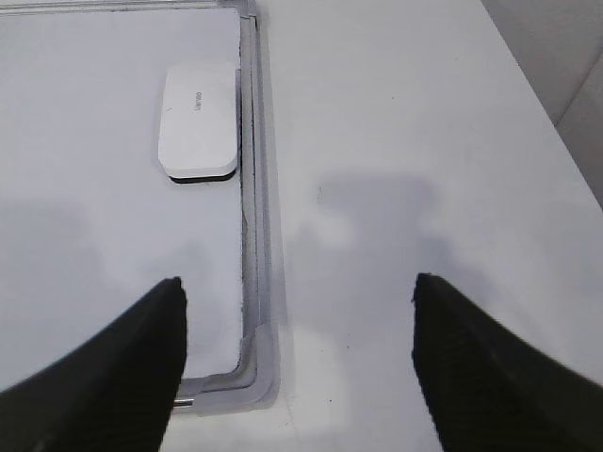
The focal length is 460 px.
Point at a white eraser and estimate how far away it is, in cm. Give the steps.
Position in the image: (198, 129)
Opposite edges: (161, 121), (236, 121)
Size in pixels = 236 - 161 = 75 px
True size ≈ 6.0 cm
Depth = focal length × true size / size in pixels = 460 × 6.0 / 75 = 36.8 cm
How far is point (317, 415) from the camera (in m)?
0.26
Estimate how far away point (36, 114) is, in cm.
38.9
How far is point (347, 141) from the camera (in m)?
0.38
